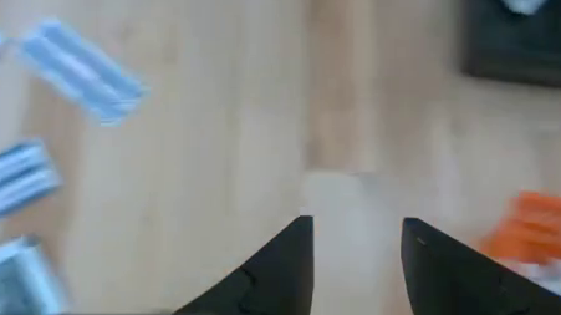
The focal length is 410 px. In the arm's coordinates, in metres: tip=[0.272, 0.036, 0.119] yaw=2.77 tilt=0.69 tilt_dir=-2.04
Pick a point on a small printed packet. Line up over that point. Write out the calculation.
Small printed packet: at (5, 285)
Going straight down, the gripper lands at: (320, 268)
Gap right in the image ~ -0.171 m
Gap up in the image ~ -0.011 m
Image right, in the arm's axes = (cos(yaw), sin(yaw)) = (cos(2.77), sin(2.77)) = (-0.932, 0.363)
Image up, in the arm's axes = (-sin(yaw), cos(yaw)) = (-0.363, -0.932)
Move = gap right * image right + gap up * image up = -0.171 * (-0.932, 0.363) + (-0.011) * (-0.363, -0.932) = (0.163, -0.052) m
New position = tip + move = (0.272, 0.036) + (0.163, -0.052) = (0.435, -0.016) m
Distance to move = sqrt(0.163**2 + (-0.052)**2) = 0.171 m
Lined up before the move (within 0.02 m)? 0.171 >= 0.02, so no
